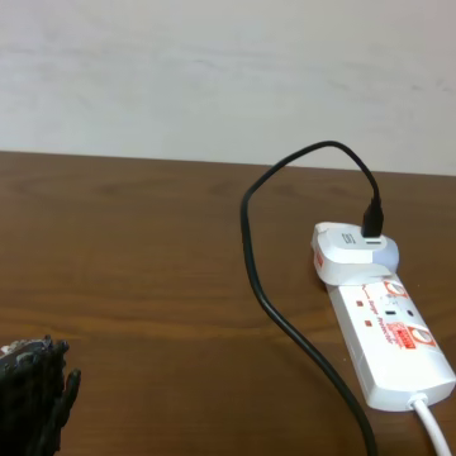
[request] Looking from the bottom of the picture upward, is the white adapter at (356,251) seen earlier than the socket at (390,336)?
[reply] no
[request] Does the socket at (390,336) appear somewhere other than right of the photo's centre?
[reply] no
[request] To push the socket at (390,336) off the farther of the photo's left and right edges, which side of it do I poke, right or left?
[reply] right
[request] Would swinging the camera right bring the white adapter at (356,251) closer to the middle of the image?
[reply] yes
